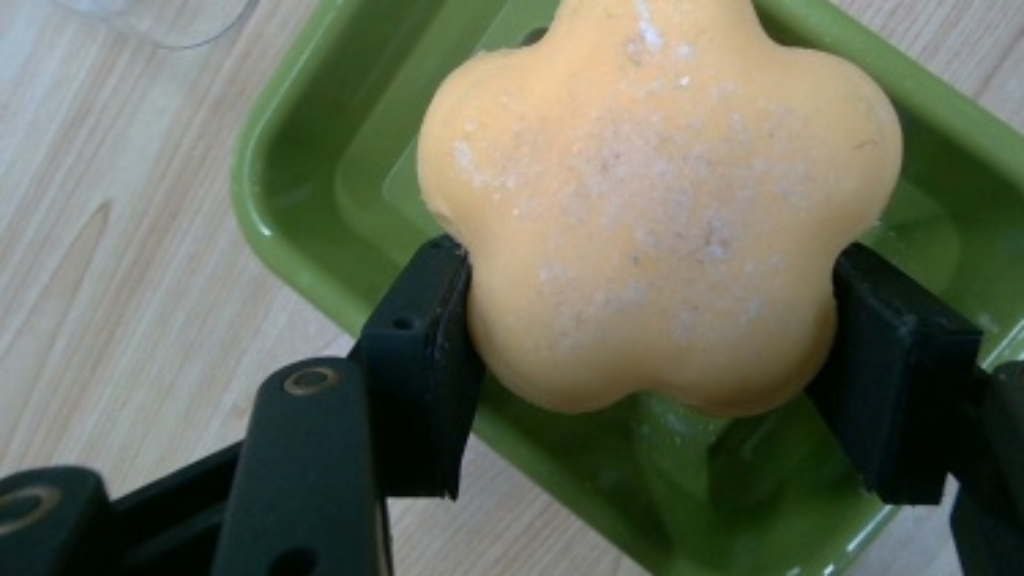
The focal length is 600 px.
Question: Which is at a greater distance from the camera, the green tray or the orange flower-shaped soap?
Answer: Looks like the green tray.

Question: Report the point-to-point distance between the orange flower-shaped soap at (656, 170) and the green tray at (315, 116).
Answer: They're about 6.9 cm apart.

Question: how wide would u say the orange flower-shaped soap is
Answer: I'd put it at 6.3 cm.

